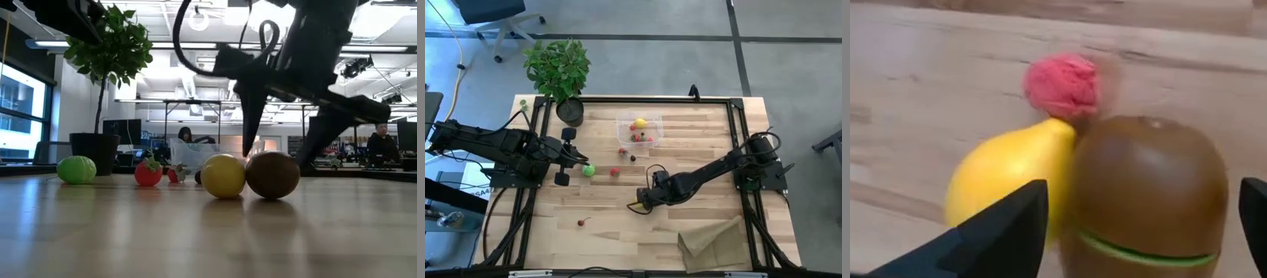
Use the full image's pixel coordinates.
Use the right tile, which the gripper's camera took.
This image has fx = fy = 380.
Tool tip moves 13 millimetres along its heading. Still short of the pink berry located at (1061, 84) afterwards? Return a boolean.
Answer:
true
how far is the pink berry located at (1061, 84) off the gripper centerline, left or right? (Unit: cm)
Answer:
left by 2.7 centimetres
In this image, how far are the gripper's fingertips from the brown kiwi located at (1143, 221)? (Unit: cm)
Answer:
1.1 centimetres
